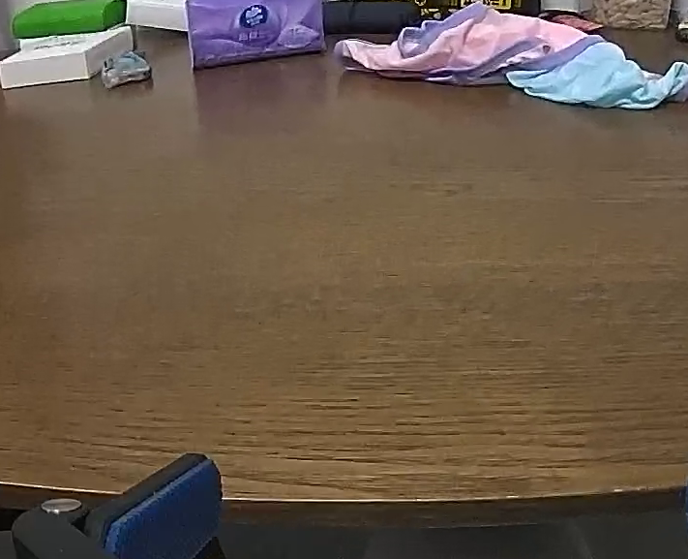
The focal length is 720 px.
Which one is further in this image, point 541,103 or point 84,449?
point 541,103

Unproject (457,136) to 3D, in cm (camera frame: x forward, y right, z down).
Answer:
(48.6, 7.6, -9.8)

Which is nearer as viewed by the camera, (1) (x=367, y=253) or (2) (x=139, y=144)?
(1) (x=367, y=253)

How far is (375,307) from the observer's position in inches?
12.47

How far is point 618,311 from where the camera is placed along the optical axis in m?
0.300

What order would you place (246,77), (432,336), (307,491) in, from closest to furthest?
(307,491), (432,336), (246,77)

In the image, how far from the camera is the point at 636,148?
45.6 cm

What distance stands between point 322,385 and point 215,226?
0.151 m

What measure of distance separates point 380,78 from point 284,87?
3.31 inches

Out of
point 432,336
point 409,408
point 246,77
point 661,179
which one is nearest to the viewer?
point 409,408

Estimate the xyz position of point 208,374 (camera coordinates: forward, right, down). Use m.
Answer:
(0.286, -0.055, 0.037)

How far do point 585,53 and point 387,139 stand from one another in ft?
0.638

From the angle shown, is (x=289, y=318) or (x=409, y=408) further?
(x=289, y=318)

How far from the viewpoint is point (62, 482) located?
239 millimetres

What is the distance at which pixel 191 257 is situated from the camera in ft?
1.208

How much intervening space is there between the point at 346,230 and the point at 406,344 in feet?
0.344

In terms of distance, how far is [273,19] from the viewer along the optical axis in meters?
0.684

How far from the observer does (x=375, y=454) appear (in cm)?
24.3

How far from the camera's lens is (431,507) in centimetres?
22.2

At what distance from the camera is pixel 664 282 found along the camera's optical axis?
31.7 centimetres

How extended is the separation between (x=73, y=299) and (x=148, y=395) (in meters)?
0.093

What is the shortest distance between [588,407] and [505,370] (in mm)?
37

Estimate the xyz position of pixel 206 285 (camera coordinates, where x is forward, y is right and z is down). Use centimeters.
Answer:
(34.5, -6.6, 0.3)
